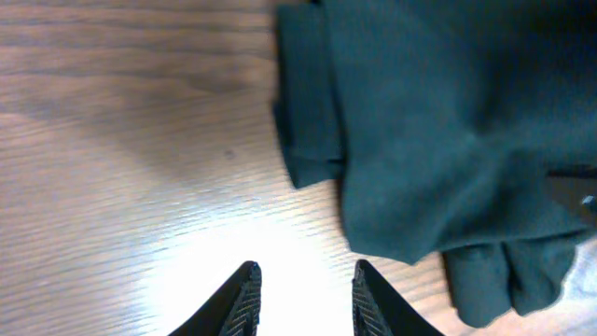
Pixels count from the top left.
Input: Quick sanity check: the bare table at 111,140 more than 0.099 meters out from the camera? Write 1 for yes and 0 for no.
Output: 1
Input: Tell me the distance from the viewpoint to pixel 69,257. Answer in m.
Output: The camera is 0.159 meters from pixel 69,257.
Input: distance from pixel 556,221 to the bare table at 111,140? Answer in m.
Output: ~0.274 meters
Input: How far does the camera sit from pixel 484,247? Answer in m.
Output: Close to 0.206 meters.
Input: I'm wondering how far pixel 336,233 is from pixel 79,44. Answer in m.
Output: 0.181 meters
